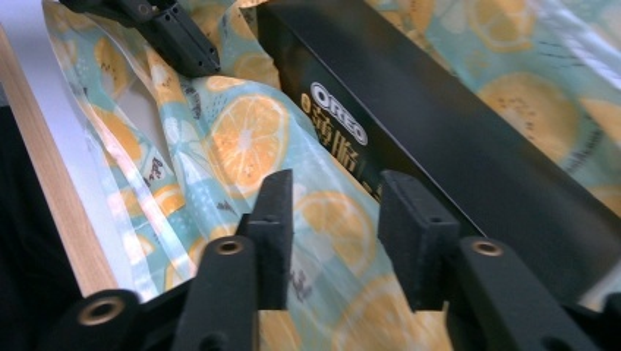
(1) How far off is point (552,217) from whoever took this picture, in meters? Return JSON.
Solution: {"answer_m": 0.108}
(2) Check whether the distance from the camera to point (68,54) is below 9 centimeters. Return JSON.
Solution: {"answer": false}
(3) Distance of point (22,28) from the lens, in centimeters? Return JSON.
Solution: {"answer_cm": 21.2}
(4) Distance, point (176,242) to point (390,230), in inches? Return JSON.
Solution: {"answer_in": 4.0}
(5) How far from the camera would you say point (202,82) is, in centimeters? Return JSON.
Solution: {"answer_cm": 17.4}
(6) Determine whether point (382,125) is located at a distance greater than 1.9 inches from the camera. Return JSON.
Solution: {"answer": true}
